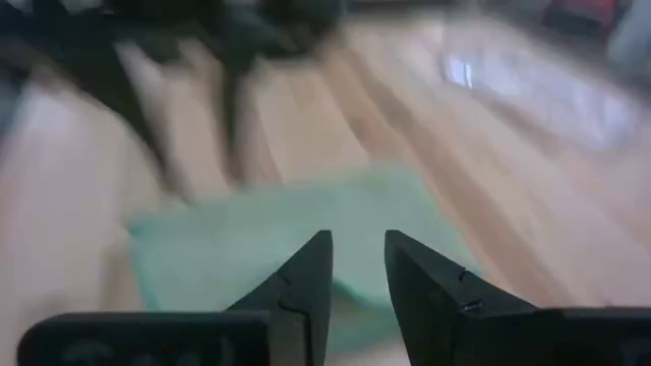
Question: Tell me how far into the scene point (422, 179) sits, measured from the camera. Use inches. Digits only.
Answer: 11.4

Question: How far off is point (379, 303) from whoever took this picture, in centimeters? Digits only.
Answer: 21.0

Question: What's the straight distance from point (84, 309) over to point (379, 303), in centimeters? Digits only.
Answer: 18.2

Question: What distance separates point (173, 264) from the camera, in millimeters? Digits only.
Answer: 221

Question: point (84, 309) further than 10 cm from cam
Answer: Yes.

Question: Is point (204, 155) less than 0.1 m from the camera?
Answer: No.

